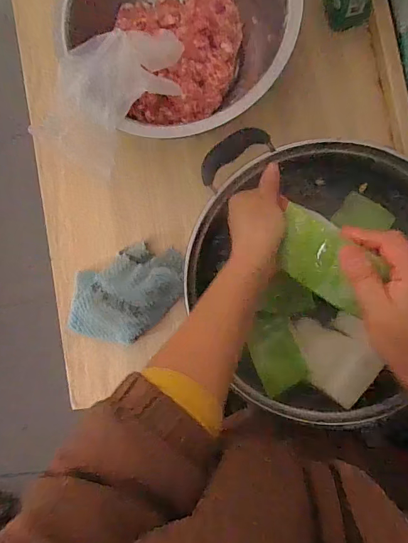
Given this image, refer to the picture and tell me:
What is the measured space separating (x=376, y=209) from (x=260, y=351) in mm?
198

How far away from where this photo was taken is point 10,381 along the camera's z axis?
160.0cm

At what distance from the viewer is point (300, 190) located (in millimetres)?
411

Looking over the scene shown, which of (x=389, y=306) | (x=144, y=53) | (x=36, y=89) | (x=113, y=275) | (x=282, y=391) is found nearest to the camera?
(x=389, y=306)

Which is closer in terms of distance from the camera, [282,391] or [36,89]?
[282,391]

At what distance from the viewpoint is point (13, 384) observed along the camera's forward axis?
1.608 m

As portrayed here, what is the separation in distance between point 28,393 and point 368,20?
67.36 inches

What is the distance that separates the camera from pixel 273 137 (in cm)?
52.0

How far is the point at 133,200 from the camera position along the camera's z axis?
514 millimetres

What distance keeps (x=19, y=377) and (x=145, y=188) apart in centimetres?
145.5

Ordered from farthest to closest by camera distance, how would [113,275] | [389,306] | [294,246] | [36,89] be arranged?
[36,89] → [113,275] → [294,246] → [389,306]

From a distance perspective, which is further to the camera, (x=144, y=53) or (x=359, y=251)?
(x=144, y=53)

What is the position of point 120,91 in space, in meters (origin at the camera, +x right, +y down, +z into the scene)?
(-0.094, -0.203, 0.420)

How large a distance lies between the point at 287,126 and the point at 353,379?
343 mm

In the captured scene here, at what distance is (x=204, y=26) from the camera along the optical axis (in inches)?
18.00

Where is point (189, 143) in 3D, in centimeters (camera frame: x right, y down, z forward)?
(-1.8, -16.5, 48.3)

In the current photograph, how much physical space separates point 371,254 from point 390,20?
1.139 feet

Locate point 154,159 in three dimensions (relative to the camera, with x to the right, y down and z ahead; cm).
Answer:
(-6.7, -15.0, 49.9)

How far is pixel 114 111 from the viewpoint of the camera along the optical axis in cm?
42.1

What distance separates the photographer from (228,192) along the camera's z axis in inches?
14.97

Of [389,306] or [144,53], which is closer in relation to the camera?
[389,306]

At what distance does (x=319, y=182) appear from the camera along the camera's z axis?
1.324 ft

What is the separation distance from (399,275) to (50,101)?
1.750 feet
